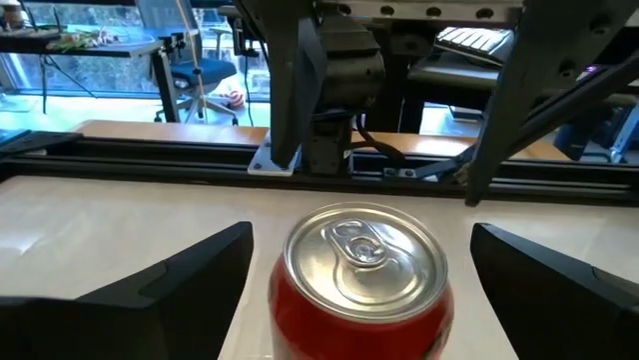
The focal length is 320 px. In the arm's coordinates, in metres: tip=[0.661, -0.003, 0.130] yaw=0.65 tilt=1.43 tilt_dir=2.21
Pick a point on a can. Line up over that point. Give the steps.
Can: at (360, 294)
Spot straight below the gripper: (352, 239)
Gap right in the image ≈ 0.001 m
Gap up in the image ≈ -0.021 m
Image right, in the arm's axes = (cos(yaw), sin(yaw)) = (cos(0.65), sin(0.65)) = (0.796, 0.605)
Image up, in the arm's axes = (-sin(yaw), cos(yaw)) = (-0.605, 0.796)
Move = gap right × image right + gap up × image up = 0.001 × (0.796, 0.605) + (-0.021) × (-0.605, 0.796) = (0.014, -0.016) m
Target = tip + move = (0.661, -0.003) + (0.014, -0.016) = (0.675, -0.019) m
Distance to move = √(0.014² + (-0.016)²) = 0.021 m
Lined up before moving (within 0.02 m)? 0.021 ≥ 0.02, so no
